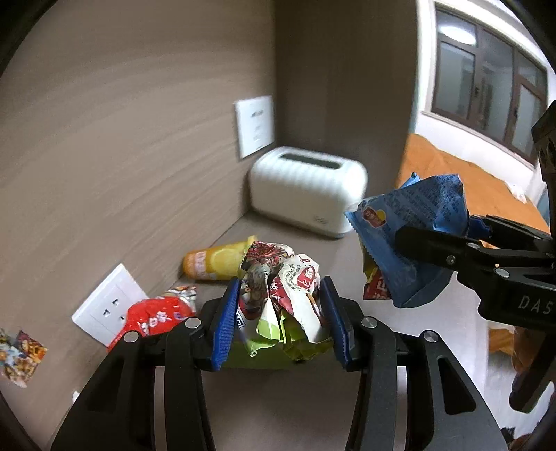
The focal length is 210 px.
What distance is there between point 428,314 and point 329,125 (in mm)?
319

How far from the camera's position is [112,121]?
121mm

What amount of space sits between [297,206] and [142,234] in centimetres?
20.9

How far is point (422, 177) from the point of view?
104.5 cm

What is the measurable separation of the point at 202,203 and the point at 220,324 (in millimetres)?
216

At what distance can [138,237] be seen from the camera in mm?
189

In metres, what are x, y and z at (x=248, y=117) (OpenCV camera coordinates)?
(-0.043, -0.167, 0.274)

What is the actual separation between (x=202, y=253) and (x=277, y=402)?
0.188 m

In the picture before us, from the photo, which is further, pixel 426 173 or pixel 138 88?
pixel 426 173

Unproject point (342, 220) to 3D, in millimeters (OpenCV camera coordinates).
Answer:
(89, -17, 286)

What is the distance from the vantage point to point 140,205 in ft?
0.594

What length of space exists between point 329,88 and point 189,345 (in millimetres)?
354

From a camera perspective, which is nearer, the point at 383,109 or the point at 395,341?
the point at 395,341

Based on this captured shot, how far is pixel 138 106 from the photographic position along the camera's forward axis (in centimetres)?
13.7

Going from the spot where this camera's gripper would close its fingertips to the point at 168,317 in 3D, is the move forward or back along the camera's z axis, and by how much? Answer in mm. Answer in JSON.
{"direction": "forward", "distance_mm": 38}

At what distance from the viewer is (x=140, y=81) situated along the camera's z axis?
125mm

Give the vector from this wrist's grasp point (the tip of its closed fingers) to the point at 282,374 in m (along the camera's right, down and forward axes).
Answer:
(0.004, 0.105, 0.047)

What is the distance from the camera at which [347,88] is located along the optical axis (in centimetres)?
25.7

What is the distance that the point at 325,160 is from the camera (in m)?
0.306

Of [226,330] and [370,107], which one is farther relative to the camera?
[370,107]

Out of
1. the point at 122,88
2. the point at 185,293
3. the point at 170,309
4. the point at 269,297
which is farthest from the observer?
the point at 185,293

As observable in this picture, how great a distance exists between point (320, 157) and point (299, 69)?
0.155 metres

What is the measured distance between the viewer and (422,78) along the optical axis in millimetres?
1362

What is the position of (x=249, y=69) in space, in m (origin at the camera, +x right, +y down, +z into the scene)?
(-0.041, -0.233, 0.238)

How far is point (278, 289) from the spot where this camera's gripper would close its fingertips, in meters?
0.037

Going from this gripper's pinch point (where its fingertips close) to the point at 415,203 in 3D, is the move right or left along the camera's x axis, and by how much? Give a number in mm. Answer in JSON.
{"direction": "right", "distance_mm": 79}

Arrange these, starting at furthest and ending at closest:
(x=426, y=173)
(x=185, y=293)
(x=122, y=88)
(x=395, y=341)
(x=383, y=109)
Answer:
(x=426, y=173), (x=383, y=109), (x=185, y=293), (x=122, y=88), (x=395, y=341)
